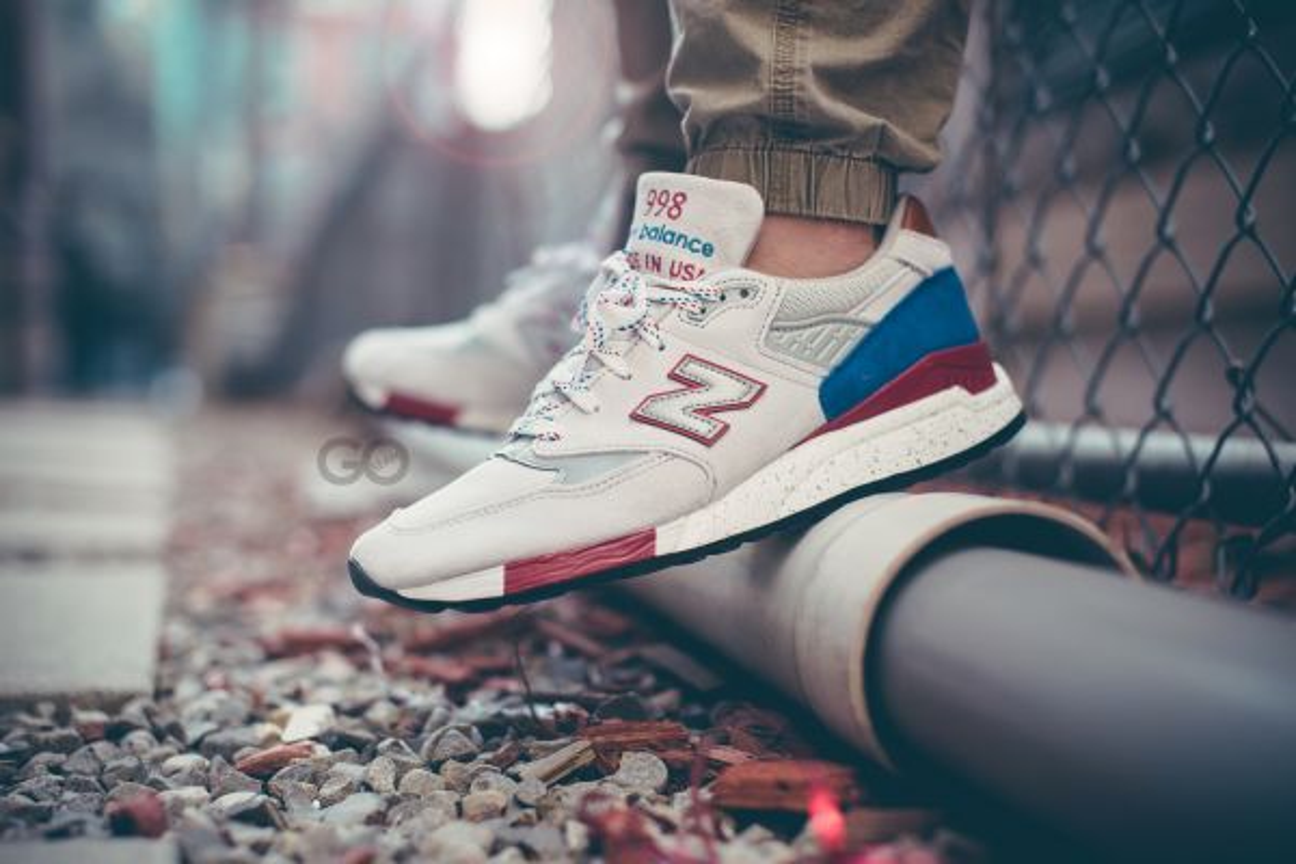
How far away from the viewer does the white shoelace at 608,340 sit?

It's roughly 63.4 centimeters from the lens.

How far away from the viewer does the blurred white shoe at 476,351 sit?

It's roughly 83.8 centimeters from the lens.

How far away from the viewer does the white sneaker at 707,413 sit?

It's roughly 62.5 centimeters from the lens.

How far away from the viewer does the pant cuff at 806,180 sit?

It's roughly 63.2 centimeters from the lens.

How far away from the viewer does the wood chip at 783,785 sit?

It's roughly 55.0 centimeters from the lens.

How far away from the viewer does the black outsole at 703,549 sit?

It's roughly 61.4 centimeters from the lens.

